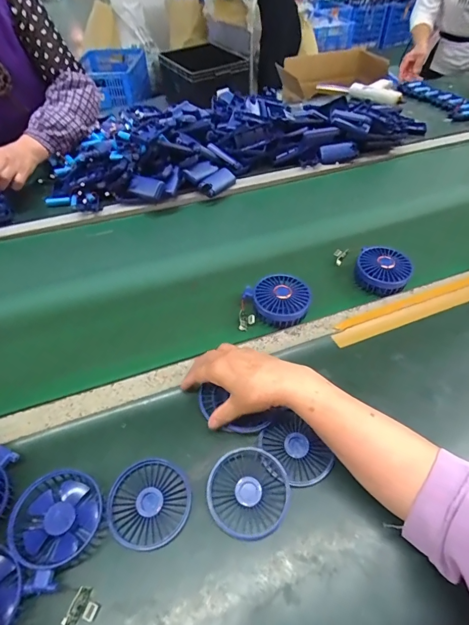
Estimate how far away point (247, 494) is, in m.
0.406
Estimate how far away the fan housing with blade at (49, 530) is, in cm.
38.8
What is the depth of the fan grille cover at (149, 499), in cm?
40.8
